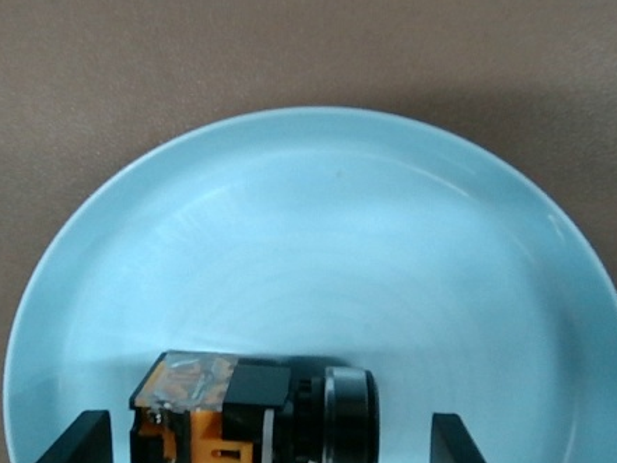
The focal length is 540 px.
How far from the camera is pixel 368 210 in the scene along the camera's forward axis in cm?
15.8

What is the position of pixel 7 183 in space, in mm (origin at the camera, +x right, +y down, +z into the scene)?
(-93, -15, 166)

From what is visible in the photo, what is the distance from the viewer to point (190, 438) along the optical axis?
138mm

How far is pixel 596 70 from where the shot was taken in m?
0.159

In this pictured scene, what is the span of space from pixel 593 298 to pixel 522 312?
2.0 cm

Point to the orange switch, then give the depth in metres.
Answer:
[256,431], 0.140 metres

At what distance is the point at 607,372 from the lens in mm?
158

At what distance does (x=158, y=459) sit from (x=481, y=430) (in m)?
0.099

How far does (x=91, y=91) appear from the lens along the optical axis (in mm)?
162

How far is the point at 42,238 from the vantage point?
169 mm

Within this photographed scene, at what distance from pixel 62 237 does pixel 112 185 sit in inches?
0.79

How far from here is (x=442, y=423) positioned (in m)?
0.143

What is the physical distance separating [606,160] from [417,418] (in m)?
0.098

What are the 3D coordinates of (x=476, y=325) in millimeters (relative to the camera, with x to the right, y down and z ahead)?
(51, 29, 165)

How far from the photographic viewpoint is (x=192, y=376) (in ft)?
0.507
